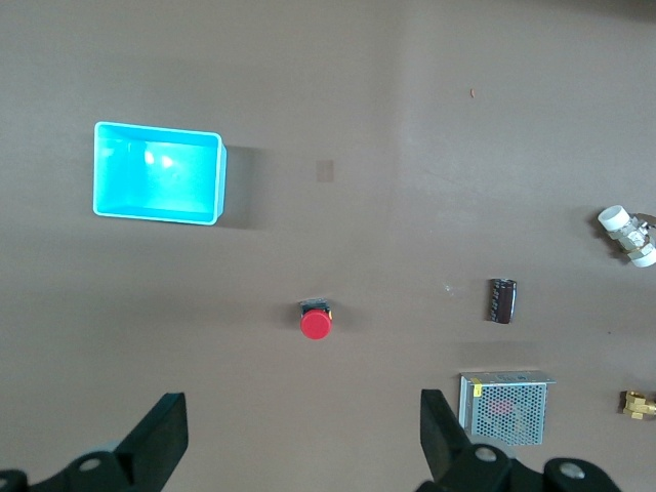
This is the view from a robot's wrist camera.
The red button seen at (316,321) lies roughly 33 centimetres from the fingertips.
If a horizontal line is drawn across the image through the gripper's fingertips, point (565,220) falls above it.
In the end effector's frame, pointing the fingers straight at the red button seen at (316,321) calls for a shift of 1 centimetre to the left and 6 centimetres down.
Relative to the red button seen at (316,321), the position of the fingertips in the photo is lower.
